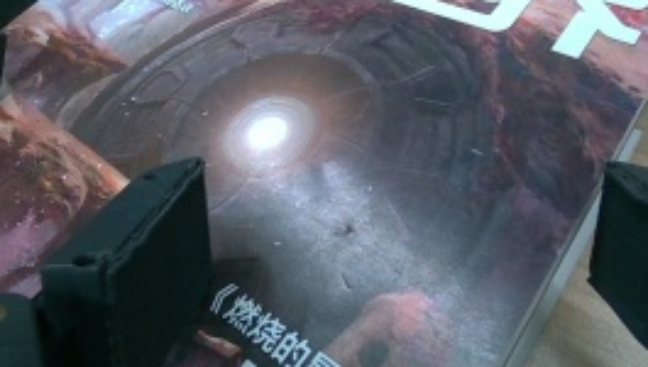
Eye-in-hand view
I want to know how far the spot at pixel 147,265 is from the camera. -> 69 mm
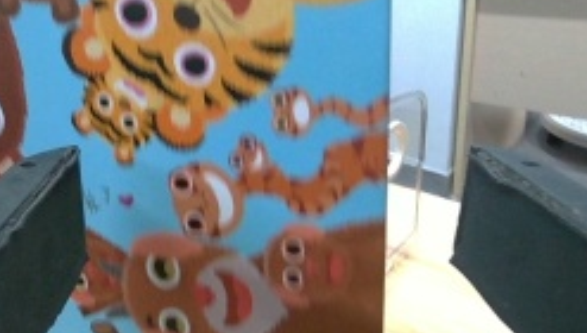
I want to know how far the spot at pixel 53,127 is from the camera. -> 112 mm
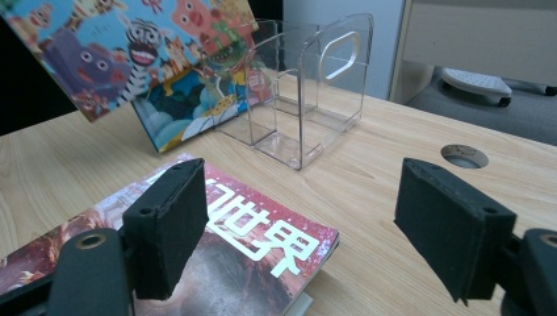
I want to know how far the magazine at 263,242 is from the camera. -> 202 mm
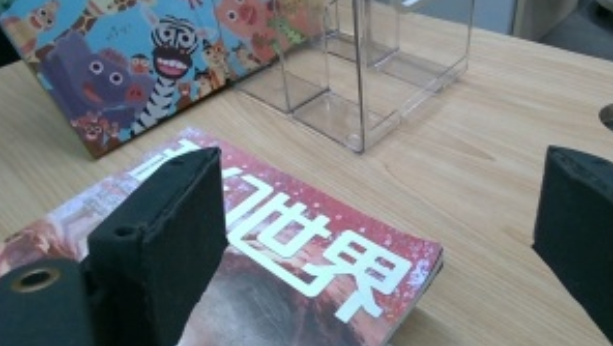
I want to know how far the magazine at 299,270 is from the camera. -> 202 mm
